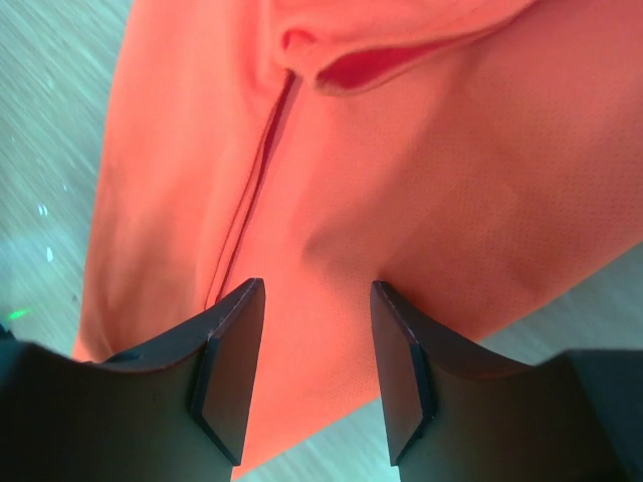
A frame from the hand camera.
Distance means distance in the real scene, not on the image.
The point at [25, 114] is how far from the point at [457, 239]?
Approx. 324 millimeters.
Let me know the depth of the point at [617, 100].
Approx. 96 millimeters.
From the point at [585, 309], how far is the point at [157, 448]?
Approx. 115 millimeters.
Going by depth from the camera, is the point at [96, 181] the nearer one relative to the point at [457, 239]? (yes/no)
No.
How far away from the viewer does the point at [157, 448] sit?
Approx. 62 millimeters.
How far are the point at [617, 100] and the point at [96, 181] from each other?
Approx. 274 millimeters.
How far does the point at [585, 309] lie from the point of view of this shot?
Approx. 113 millimeters.
